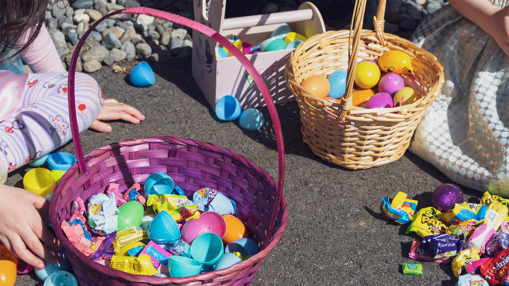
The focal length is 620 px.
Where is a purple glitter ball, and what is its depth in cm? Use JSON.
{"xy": [447, 197], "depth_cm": 91.3}
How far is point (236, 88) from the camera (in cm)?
110.3
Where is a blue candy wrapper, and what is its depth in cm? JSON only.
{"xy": [102, 213], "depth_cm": 80.4}
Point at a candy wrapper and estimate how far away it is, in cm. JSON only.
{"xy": [464, 215], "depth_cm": 88.0}
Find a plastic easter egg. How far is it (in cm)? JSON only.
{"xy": [395, 62], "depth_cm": 104.1}
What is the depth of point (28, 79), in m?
0.99
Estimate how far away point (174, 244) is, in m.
0.80
